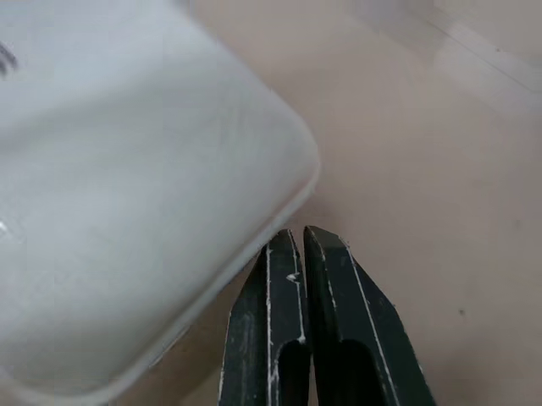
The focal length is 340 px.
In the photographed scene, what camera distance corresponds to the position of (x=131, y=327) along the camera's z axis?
0.068m

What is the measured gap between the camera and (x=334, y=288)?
6.7cm

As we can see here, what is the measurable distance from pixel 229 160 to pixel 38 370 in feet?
0.195

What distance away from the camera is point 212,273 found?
0.074m

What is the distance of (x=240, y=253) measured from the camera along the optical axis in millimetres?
76

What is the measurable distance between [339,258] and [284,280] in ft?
0.047

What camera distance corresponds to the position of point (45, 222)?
7.5cm

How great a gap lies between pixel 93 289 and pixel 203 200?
3.0cm

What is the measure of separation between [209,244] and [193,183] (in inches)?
0.61

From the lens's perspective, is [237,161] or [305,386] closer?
[305,386]

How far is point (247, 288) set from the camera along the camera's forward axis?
0.233 ft

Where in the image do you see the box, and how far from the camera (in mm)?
(127, 194), 79 mm

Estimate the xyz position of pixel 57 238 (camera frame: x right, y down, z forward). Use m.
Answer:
(-0.047, 0.008, 0.074)

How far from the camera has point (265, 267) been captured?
74 millimetres

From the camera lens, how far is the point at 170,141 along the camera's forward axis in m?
0.085

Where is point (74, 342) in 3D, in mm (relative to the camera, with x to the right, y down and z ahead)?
(-39, 28, 66)
